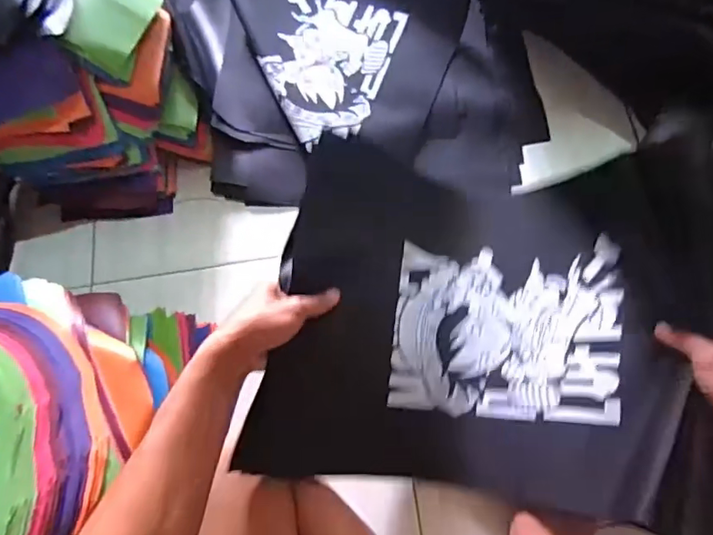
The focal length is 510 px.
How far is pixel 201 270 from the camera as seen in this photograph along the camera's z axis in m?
0.72

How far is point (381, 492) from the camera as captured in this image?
56.3cm

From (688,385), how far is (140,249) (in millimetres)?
677

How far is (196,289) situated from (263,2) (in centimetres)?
44.1

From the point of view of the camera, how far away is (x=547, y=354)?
52.5cm

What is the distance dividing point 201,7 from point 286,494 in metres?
0.72

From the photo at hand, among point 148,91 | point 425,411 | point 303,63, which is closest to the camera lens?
point 425,411

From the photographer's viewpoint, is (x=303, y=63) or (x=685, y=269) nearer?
(x=685, y=269)

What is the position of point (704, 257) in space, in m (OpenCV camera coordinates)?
(0.304, -0.008, 0.425)

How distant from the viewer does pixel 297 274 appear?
0.52 meters

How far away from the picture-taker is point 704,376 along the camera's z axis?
392mm

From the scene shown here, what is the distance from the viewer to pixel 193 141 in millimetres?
730

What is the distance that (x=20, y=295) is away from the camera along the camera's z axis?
517mm

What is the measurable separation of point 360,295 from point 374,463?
7.42 inches

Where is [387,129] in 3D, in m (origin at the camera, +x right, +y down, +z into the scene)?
(0.046, -0.185, 0.725)

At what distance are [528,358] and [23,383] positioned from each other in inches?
18.65

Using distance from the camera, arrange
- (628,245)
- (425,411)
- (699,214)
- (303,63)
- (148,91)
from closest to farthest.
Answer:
(699,214), (628,245), (425,411), (148,91), (303,63)

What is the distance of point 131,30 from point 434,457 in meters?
0.61

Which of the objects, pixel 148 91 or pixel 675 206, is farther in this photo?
pixel 148 91

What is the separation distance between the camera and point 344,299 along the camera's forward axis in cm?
55.4

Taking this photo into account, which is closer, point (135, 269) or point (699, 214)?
point (699, 214)

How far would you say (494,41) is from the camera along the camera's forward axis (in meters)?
0.79

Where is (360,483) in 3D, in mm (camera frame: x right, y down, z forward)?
(6, 248, 563)
